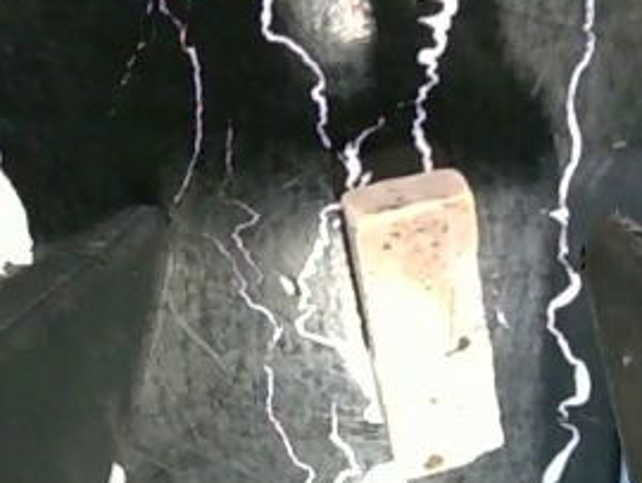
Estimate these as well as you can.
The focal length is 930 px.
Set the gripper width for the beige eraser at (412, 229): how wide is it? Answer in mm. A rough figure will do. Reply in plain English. It measures about 20 millimeters.
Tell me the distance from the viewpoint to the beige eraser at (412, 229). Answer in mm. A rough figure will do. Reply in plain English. Approximately 150 millimeters.
